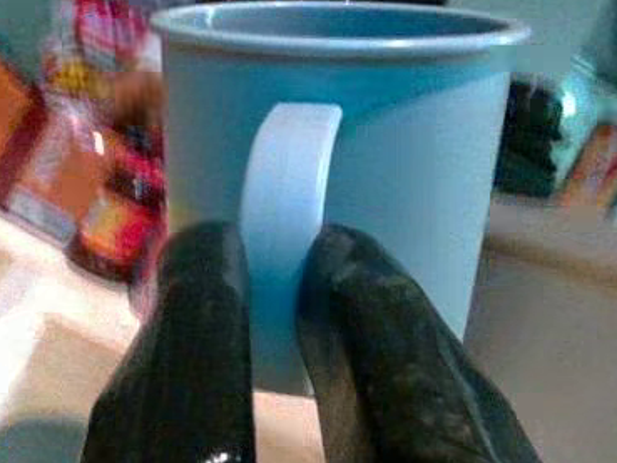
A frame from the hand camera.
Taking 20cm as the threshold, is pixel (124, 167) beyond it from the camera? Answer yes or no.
Yes.
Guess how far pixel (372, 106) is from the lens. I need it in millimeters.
119mm.
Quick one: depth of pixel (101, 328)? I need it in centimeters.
43cm.
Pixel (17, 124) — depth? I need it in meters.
0.57m.
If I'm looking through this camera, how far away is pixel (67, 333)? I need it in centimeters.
39cm.
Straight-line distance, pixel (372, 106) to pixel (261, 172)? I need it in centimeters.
3cm.
